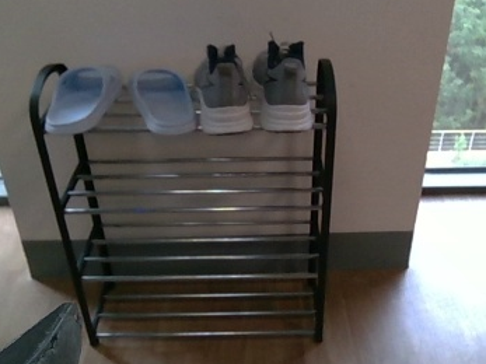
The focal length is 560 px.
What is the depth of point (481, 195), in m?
1.62
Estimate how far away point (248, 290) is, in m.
1.24
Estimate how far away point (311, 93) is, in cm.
101.2
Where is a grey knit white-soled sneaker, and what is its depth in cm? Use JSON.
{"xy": [219, 80], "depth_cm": 94.8}
